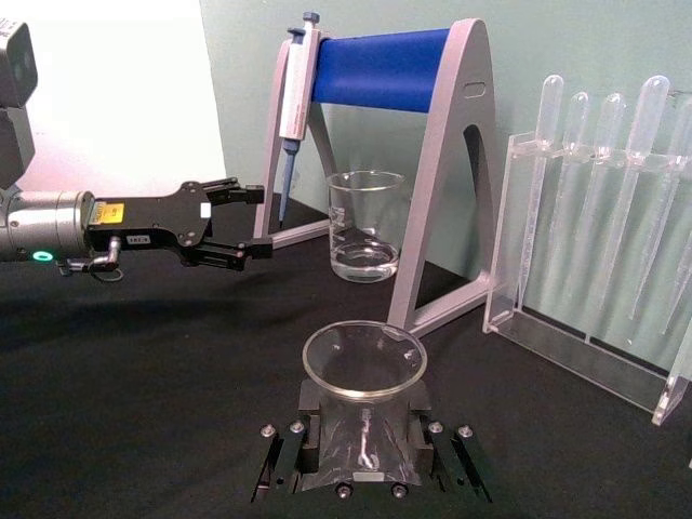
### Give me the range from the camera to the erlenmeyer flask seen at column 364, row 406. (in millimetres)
141 millimetres

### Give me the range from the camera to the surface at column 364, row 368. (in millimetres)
164 millimetres

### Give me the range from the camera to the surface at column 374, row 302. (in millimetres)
467 millimetres

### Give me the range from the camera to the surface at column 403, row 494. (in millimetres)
106 millimetres

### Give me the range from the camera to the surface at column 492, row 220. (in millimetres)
427 millimetres

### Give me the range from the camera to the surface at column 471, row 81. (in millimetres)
339 millimetres

